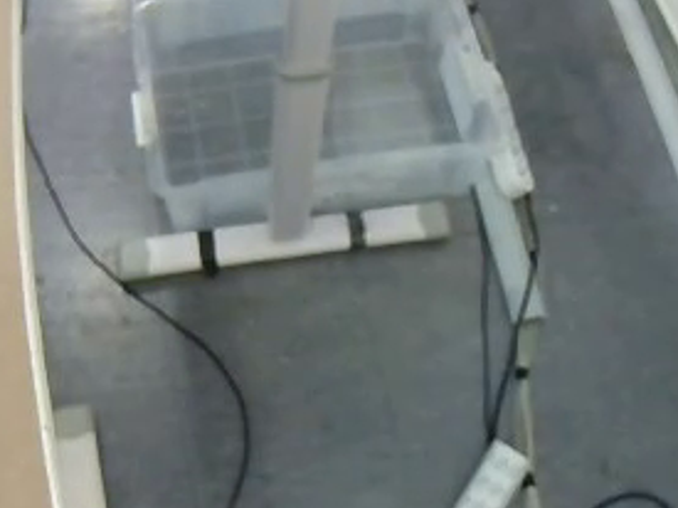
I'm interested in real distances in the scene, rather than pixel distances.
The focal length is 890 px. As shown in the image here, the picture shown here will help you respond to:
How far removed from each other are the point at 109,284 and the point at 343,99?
0.498m

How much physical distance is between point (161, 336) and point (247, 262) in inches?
6.79

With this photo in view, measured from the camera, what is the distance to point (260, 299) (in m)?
1.331

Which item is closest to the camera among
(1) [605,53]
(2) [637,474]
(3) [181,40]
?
(2) [637,474]

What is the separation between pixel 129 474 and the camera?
120.0 cm

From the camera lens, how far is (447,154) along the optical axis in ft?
4.310

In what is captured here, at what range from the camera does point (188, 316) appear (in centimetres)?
131.1

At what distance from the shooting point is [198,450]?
1.224 meters

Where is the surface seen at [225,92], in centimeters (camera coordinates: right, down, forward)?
(-18.9, -26.6, 145.9)

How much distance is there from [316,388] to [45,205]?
1.711ft

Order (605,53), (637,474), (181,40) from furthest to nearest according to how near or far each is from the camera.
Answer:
(605,53), (181,40), (637,474)

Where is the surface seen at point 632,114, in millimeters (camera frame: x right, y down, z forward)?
(520, -262, 1554)

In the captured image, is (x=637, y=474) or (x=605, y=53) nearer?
(x=637, y=474)

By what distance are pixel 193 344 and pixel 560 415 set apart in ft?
1.806

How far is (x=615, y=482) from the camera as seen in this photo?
1.242m

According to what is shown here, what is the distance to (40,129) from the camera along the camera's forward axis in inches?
56.59

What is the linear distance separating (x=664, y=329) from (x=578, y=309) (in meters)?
0.148

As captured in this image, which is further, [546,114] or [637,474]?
[546,114]

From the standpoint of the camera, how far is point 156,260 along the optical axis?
4.393 ft

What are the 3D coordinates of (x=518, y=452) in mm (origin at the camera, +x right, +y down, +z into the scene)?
(251, 277, 1220)

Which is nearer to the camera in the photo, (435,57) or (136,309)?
(136,309)

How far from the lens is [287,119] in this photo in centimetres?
105.8

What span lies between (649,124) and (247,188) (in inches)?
29.24
